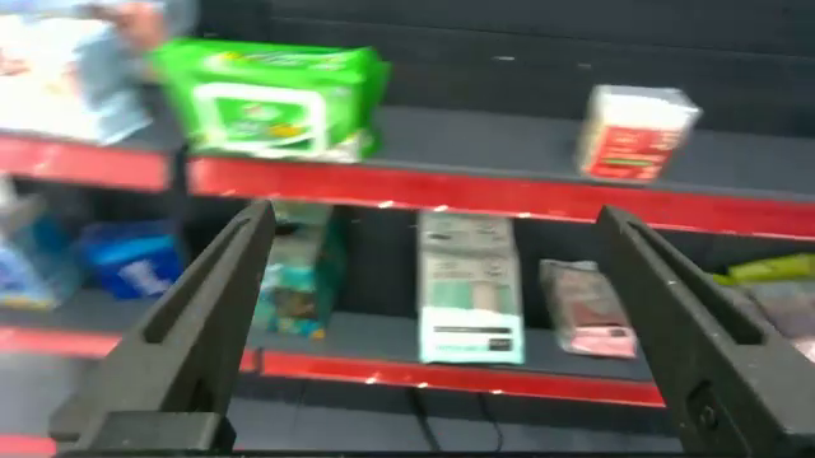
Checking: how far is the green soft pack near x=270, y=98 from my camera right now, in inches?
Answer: It's roughly 15.1 in from the lens.
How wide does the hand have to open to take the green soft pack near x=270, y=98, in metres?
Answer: Looks like 0.111 m.
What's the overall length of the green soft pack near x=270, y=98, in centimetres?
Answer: It's 19.6 cm long.
